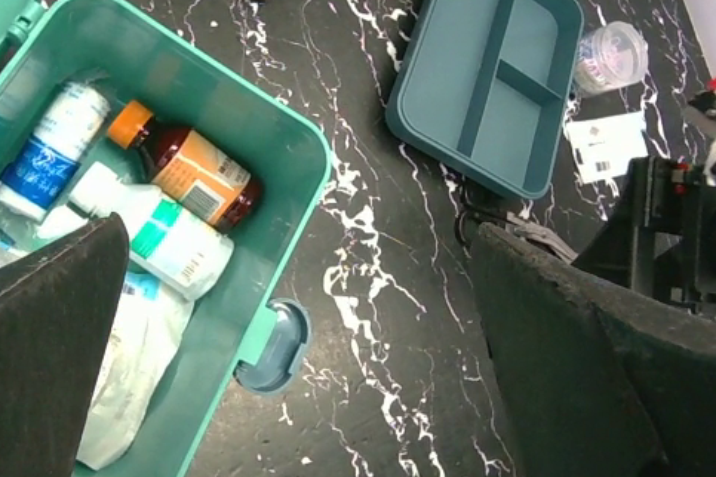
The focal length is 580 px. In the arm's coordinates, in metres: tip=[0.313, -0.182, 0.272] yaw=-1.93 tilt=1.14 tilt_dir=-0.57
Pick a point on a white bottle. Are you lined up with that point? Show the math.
White bottle: pixel (175, 248)
Where the gripper would land if lowered straight down: (146, 266)
Error right in the picture ≈ 0.014 m
Error up in the picture ≈ 0.011 m
Picture right, in the arm's axes = (cos(yaw), sin(yaw)) = (cos(-1.93), sin(-1.93)) = (-0.352, -0.936)
Picture up, in the arm's axes = (-sin(yaw), cos(yaw)) = (0.936, -0.352)
Move = error right × picture right + error up × picture up = 0.014 × (-0.352, -0.936) + 0.011 × (0.936, -0.352) = (0.005, -0.017) m
Target = tip + move = (0.313, -0.182) + (0.005, -0.017) = (0.318, -0.199) m
Distance to move = √(0.005² + (-0.017)²) = 0.018 m
Lined up (within 0.02 m)? 0.018 < 0.02, so yes
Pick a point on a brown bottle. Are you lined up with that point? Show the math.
Brown bottle: pixel (196, 174)
Where the gripper would land if lowered straight down: (146, 266)
Error right in the picture ≈ 0.024 m
Error up in the picture ≈ 0.056 m
Picture right, in the arm's axes = (cos(yaw), sin(yaw)) = (cos(-1.93), sin(-1.93)) = (-0.352, -0.936)
Picture up, in the arm's axes = (-sin(yaw), cos(yaw)) = (0.936, -0.352)
Move = error right × picture right + error up × picture up = 0.024 × (-0.352, -0.936) + 0.056 × (0.936, -0.352) = (0.044, -0.042) m
Target = tip + move = (0.313, -0.182) + (0.044, -0.042) = (0.357, -0.224) m
Distance to move = √(0.044² + (-0.042)²) = 0.061 m
Lined up (within 0.02 m)? 0.061 ≥ 0.02, so no
